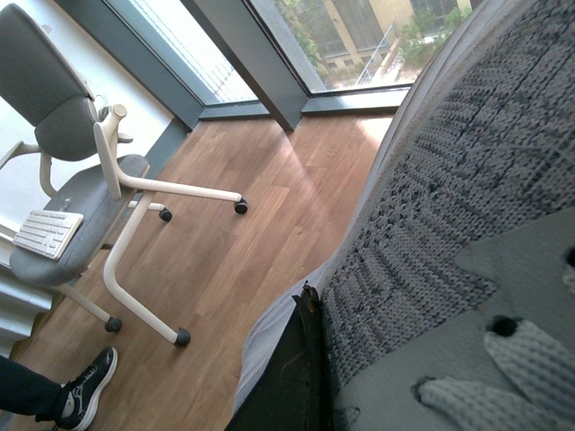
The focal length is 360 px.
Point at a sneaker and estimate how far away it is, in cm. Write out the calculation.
Location: (86, 388)
Edges: (72, 381), (100, 393)
Size in the image = √((100 − 72)² + (393 − 381)²) = 30 px
Physical size ≈ 9.9 cm
Distance from the camera = focal length × physical size ÷ size in the image = 360 × 9.9 ÷ 30 = 118.8 cm
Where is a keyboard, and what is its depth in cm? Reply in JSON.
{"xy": [47, 231], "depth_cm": 96.4}
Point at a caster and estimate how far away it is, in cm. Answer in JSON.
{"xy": [240, 206], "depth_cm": 127.2}
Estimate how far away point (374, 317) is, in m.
0.074
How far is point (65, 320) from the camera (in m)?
1.576
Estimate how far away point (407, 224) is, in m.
0.081
